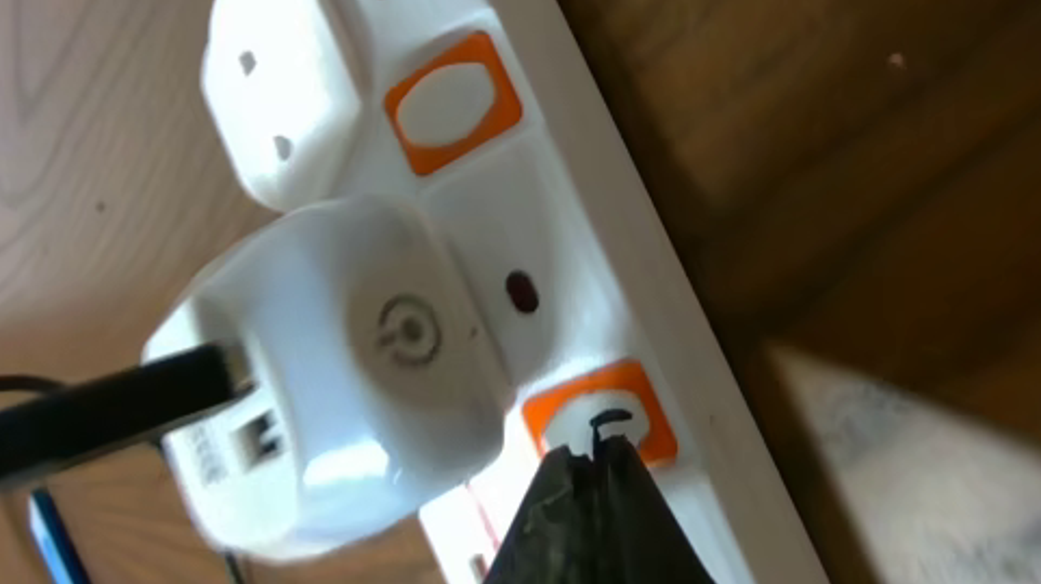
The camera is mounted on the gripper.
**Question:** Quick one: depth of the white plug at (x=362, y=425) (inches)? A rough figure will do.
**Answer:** 3 in

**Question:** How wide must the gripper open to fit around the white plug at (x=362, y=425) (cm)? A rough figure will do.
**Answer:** 4 cm

